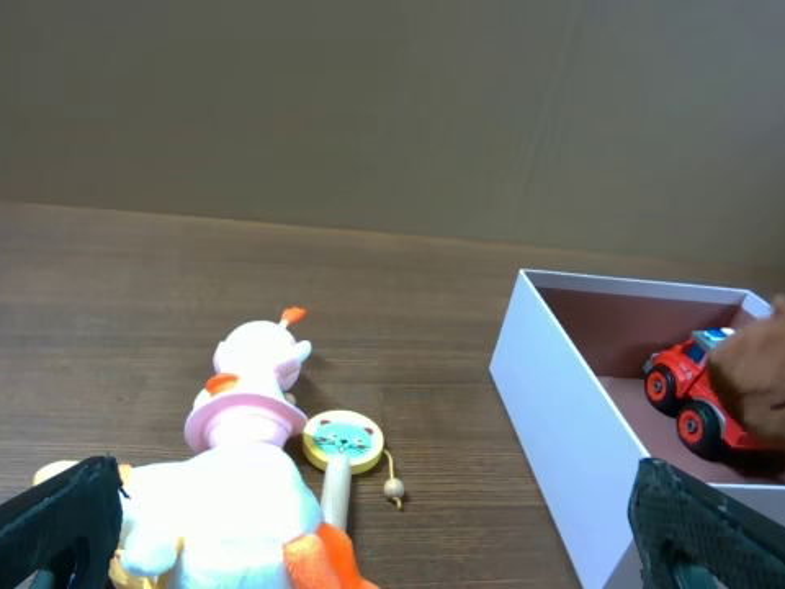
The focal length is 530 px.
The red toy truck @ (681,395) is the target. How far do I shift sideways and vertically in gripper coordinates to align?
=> Right by 22.1 centimeters, down by 16.2 centimeters
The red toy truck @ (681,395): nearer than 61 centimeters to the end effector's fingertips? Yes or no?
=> Yes
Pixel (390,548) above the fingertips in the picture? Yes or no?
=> No
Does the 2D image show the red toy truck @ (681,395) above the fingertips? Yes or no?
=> Yes
